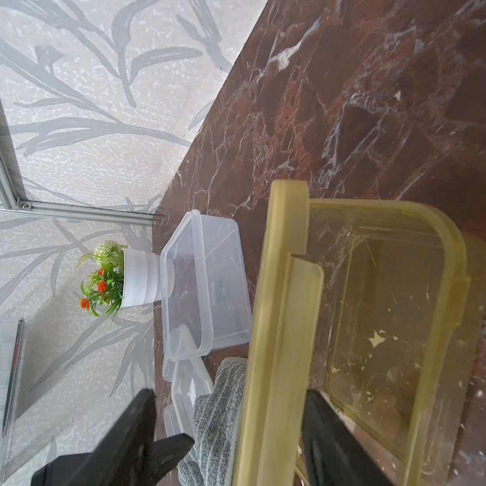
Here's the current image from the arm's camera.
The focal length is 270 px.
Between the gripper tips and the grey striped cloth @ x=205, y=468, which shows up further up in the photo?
the gripper tips
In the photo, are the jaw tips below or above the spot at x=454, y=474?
above
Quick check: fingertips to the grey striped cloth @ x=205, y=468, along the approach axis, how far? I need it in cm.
~8.9 centimeters
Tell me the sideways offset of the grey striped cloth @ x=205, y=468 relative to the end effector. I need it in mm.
left 20 millimeters
